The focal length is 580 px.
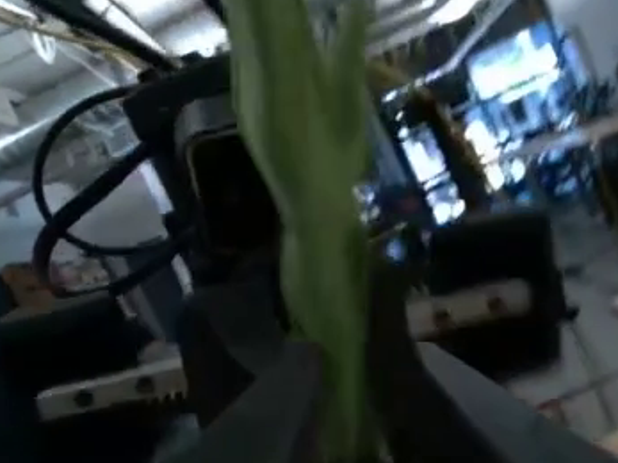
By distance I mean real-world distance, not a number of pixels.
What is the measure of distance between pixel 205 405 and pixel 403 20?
5464 mm

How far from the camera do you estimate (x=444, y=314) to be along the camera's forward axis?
0.657ft

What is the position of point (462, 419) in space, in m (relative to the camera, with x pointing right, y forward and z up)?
(0.021, 0.077, -0.026)

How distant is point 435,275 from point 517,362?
45 mm

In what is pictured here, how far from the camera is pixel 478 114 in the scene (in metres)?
5.012

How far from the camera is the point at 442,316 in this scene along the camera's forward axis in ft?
0.656

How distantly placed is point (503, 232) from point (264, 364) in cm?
9.6

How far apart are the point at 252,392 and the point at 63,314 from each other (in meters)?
0.127

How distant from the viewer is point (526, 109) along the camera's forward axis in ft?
15.906

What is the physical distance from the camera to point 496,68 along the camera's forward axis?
4.938m

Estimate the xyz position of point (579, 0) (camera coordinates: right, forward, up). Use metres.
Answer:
(2.115, 4.610, 1.798)

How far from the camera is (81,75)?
454.3 centimetres

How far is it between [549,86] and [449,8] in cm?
109.5

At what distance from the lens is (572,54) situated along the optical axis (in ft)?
15.218

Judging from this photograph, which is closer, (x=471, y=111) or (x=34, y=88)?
(x=34, y=88)

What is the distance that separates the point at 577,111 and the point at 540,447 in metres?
5.155

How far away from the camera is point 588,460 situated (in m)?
0.063

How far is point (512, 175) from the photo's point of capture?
192.42 inches

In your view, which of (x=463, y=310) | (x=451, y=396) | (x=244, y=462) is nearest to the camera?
(x=244, y=462)

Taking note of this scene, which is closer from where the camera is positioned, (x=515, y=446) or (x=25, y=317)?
(x=515, y=446)

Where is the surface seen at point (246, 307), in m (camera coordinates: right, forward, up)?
(-0.019, 0.179, -0.024)

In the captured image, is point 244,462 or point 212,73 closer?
point 244,462

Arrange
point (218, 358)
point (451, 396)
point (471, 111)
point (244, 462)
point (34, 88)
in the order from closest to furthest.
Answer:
point (244, 462) < point (451, 396) < point (218, 358) < point (34, 88) < point (471, 111)
